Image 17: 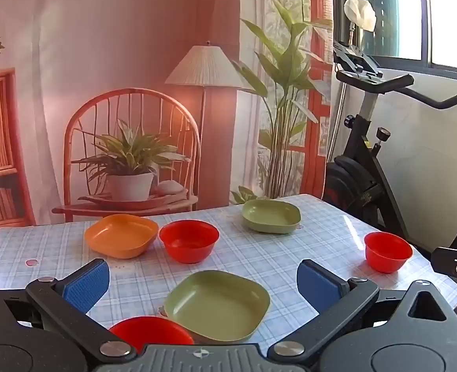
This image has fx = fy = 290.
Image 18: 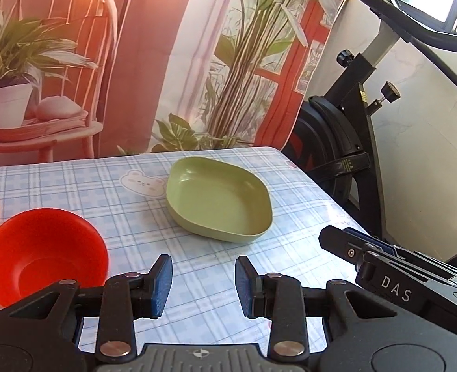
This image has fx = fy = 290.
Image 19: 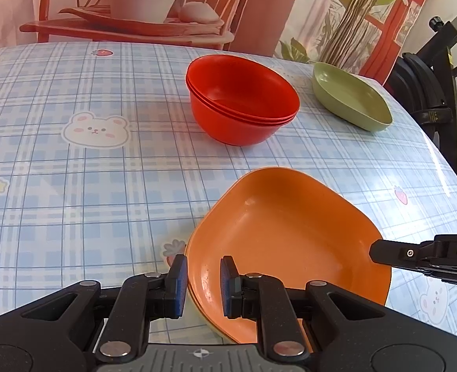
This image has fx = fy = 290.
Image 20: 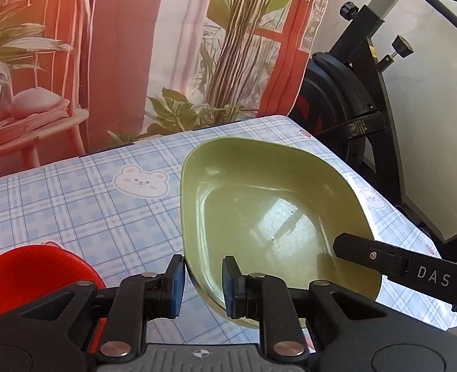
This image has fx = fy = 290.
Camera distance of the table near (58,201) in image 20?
around 29.1cm
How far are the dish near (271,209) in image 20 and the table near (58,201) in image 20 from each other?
around 23.4cm
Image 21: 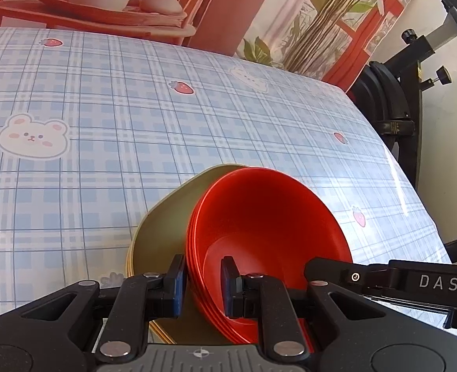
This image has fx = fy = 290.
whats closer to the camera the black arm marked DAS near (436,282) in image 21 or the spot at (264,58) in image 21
the black arm marked DAS near (436,282) in image 21
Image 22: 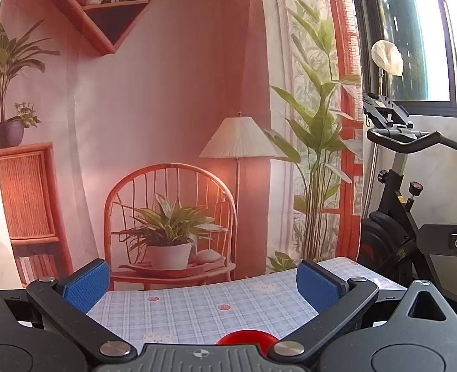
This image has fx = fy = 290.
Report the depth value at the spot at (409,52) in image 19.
around 83.6cm
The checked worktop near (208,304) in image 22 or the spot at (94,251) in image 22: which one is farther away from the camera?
the spot at (94,251) in image 22
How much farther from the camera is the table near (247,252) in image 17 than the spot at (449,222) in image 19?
25.6cm
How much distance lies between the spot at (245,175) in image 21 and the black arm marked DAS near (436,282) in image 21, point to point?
around 12.5cm
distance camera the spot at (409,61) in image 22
around 125.9cm
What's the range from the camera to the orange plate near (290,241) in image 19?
around 22.8cm
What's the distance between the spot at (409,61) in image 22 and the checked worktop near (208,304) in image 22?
around 151.6cm
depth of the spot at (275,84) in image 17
around 93.3cm
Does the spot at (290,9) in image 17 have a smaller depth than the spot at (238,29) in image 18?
no
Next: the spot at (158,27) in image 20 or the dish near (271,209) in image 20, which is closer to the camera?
the dish near (271,209) in image 20
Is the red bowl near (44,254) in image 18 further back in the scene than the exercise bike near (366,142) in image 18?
no
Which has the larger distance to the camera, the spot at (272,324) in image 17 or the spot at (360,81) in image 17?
the spot at (360,81) in image 17
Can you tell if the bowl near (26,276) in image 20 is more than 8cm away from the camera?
yes
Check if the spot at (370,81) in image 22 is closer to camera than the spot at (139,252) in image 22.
no
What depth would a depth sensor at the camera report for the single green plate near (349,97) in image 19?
around 48.0cm
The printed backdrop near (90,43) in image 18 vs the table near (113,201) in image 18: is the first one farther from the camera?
yes
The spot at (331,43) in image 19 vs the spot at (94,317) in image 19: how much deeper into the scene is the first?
around 60.7cm
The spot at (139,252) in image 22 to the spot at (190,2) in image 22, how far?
around 79.0cm
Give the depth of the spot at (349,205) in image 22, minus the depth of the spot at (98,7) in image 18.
65.9cm
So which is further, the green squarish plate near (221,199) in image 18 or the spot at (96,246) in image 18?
the green squarish plate near (221,199) in image 18
